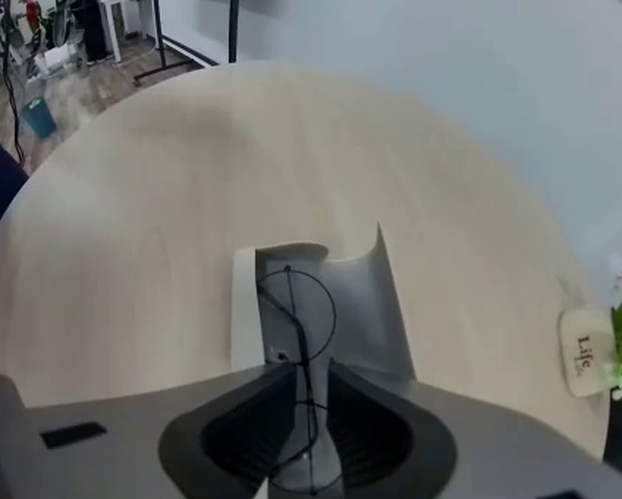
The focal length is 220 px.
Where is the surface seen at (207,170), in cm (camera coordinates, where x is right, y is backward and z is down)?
(-8.7, -17.1, -6.7)

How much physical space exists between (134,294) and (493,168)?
1.736 ft

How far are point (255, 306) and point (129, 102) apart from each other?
0.299 m

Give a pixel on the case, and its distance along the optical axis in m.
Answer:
[361, 298], 0.146 m

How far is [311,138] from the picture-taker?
0.725ft

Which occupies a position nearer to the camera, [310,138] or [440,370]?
[440,370]

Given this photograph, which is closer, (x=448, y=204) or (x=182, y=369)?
(x=182, y=369)

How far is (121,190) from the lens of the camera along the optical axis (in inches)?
5.69

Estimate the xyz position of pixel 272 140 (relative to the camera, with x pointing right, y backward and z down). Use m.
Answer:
(-0.039, -0.206, -0.109)

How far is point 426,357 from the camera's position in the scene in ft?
0.459

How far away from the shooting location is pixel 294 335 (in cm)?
13.0

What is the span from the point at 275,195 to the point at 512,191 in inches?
16.63

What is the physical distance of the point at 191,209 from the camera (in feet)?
0.498

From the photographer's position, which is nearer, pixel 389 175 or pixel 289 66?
pixel 389 175

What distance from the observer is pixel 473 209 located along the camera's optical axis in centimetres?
24.0

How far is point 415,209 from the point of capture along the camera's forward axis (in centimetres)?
20.7

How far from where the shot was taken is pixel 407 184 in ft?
0.731

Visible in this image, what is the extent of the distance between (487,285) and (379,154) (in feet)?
0.601
